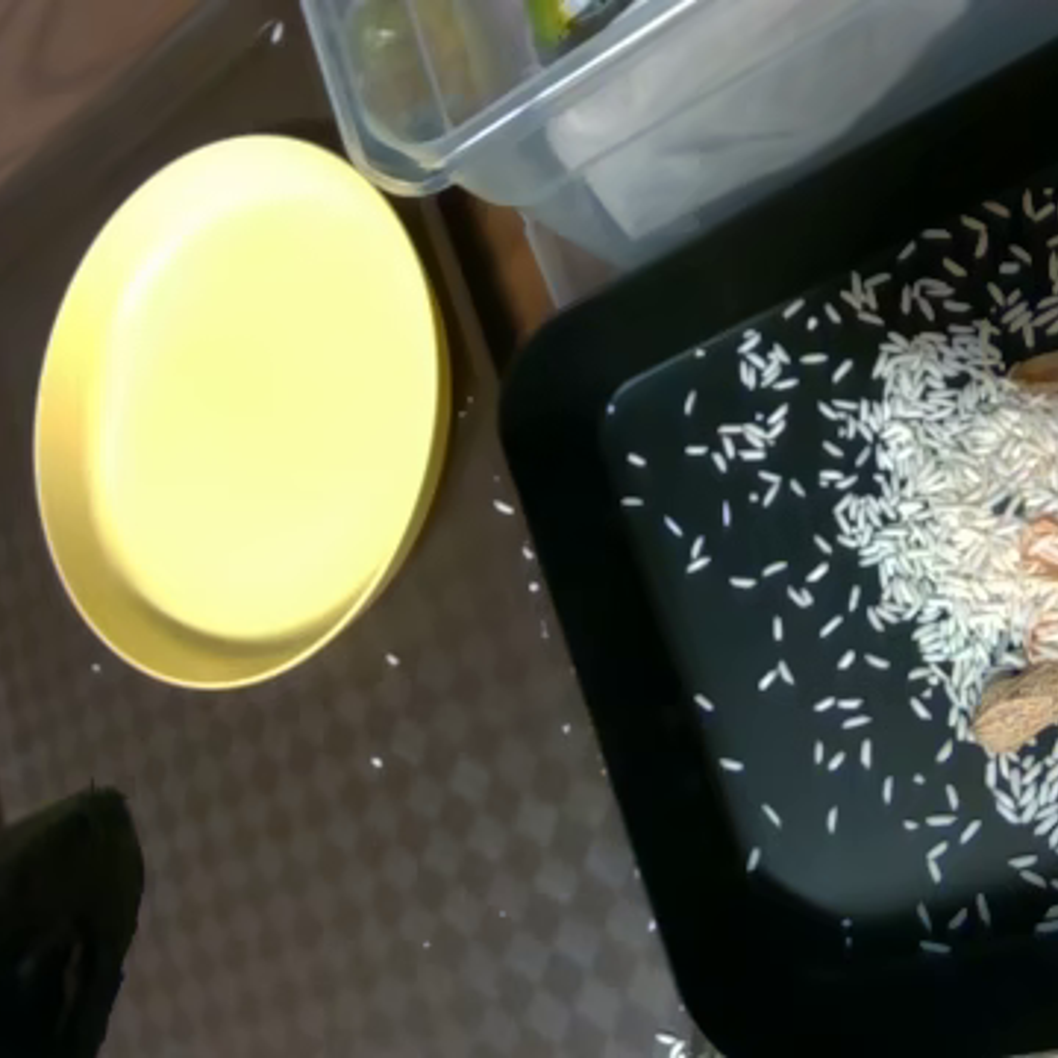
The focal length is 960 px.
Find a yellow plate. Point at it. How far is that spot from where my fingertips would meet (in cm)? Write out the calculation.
Where the fingertips would meet: pixel (594, 875), depth ≈ 9.5 cm
Yellow plate: pixel (242, 395), depth ≈ 33.2 cm
Ahead = object depth - fingertip depth = 33.2 - 9.5 = 23.7 cm
Right of the fingertips ≈ -12.3 cm
Down from the fingertips ≈ -8.0 cm
Straight-line distance = sqrt(ahead^2 + right^2 + down^2) = sqrt(23.7^2 + (-12.3)^2 + (-8.0)^2) = 27.9 cm
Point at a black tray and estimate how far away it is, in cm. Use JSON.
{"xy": [812, 980], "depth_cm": 23.8}
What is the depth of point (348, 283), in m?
0.311
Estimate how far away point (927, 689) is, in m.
0.229
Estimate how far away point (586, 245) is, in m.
0.259
